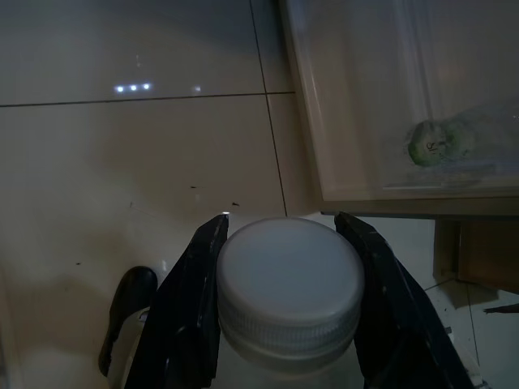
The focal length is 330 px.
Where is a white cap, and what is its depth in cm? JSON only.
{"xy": [287, 275], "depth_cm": 7.5}
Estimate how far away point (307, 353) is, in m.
0.069
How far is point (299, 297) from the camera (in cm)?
7.0
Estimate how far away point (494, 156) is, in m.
0.398
